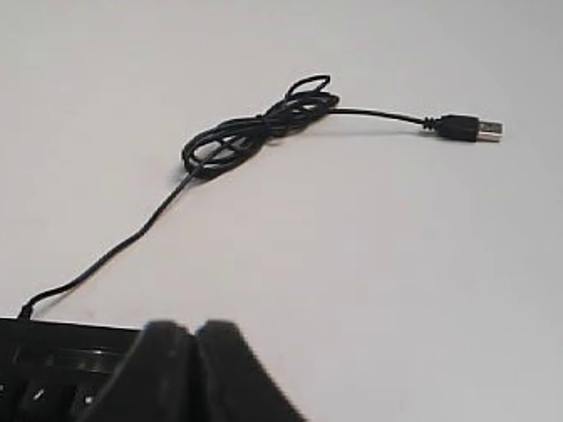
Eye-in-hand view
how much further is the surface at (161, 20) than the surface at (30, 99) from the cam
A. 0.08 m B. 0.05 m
A
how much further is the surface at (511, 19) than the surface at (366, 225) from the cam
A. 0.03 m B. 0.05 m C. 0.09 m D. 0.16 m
D
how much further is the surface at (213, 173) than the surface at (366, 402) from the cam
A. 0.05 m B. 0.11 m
B
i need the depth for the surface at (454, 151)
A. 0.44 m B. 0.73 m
A
